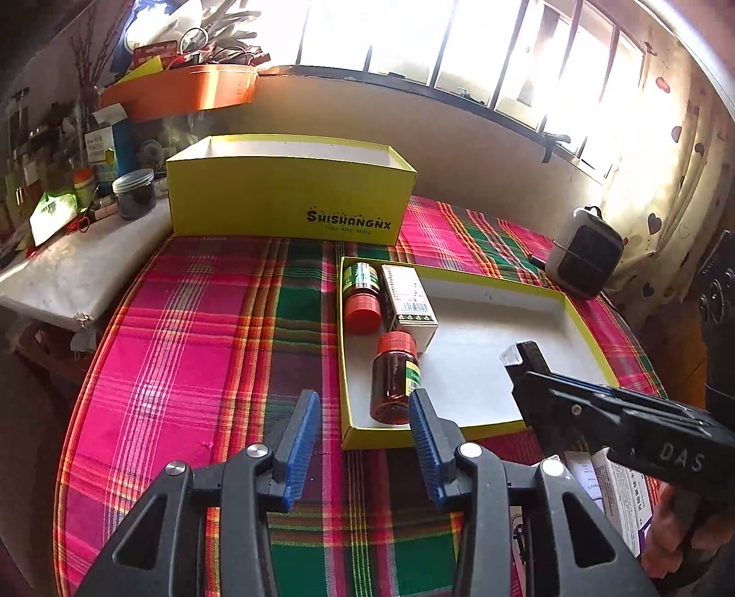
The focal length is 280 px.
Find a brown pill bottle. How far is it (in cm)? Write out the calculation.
Location: (396, 374)
Endpoints: (372, 376), (420, 379)
Size in pixels = √((420 − 372)² + (379 − 376)²) = 48 px
Actual size ≈ 2.9 cm
Depth = focal length × actual size ÷ size in pixels = 280 × 2.9 ÷ 48 = 16.9 cm
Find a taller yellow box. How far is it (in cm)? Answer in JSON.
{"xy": [258, 185], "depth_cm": 24.8}
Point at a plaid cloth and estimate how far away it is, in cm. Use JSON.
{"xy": [212, 345], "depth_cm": 18.7}
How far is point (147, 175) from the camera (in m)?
0.272
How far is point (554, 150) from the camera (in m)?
0.466
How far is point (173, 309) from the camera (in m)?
0.199
